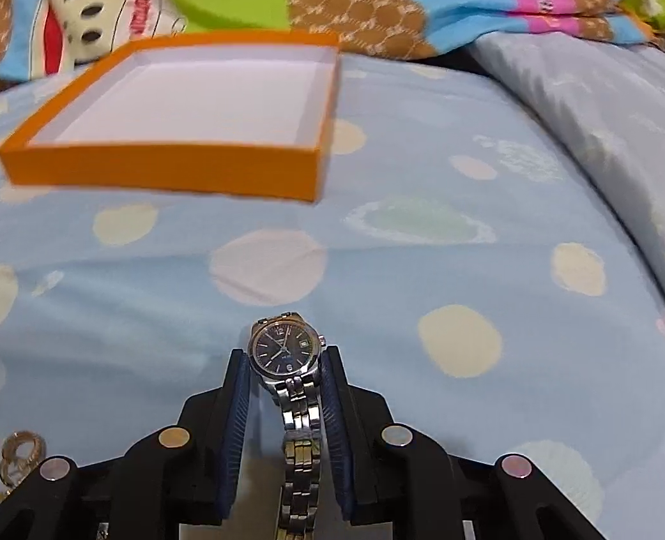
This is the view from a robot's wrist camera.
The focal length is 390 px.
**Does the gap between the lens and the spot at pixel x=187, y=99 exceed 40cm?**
nope

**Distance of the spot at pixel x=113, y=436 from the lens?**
11cm

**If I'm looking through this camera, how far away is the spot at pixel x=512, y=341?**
15cm

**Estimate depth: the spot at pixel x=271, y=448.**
12cm

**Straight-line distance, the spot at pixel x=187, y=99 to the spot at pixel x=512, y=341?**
28cm

